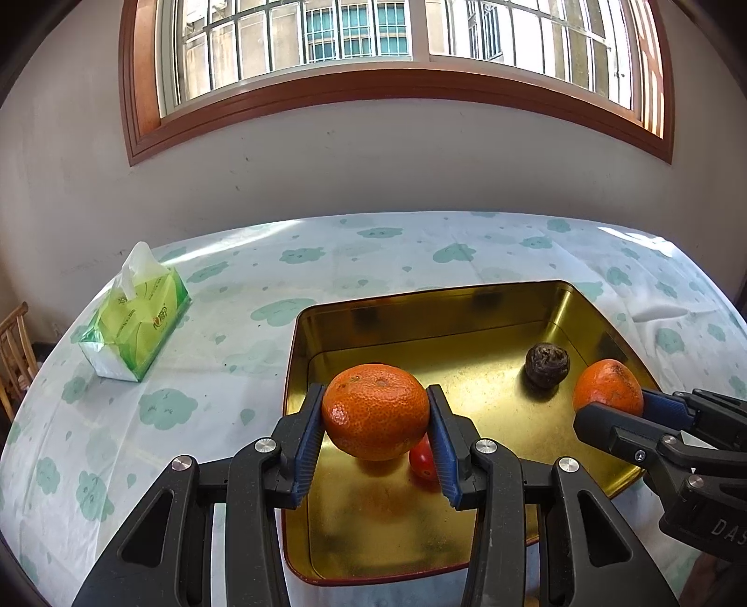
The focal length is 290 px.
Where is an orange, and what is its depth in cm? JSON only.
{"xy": [376, 411], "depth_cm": 9.3}
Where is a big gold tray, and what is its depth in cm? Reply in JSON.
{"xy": [420, 322], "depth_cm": 22.8}
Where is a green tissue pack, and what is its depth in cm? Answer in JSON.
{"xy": [136, 318], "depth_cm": 21.4}
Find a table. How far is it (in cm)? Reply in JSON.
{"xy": [167, 408], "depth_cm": 18.9}
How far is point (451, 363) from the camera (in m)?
0.218
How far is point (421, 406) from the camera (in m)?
0.100
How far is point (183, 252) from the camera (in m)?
0.441
